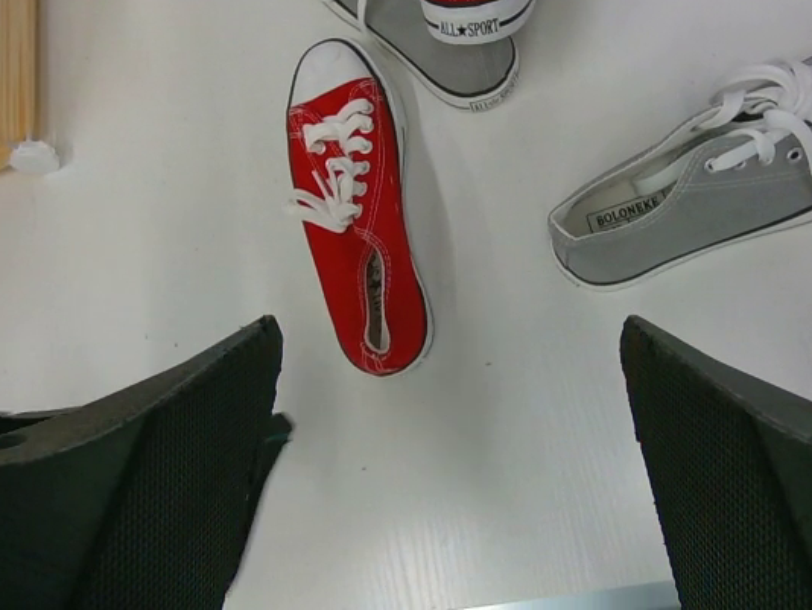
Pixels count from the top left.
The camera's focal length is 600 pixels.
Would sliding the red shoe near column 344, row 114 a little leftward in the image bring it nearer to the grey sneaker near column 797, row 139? No
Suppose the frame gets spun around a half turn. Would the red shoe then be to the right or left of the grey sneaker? Right
